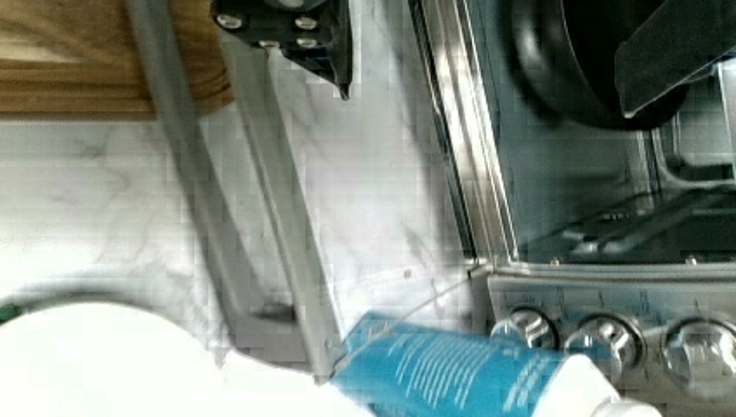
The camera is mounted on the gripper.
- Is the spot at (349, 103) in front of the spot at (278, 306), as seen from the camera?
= no
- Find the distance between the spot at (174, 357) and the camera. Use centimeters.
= 21.6
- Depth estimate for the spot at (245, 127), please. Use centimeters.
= 23.8
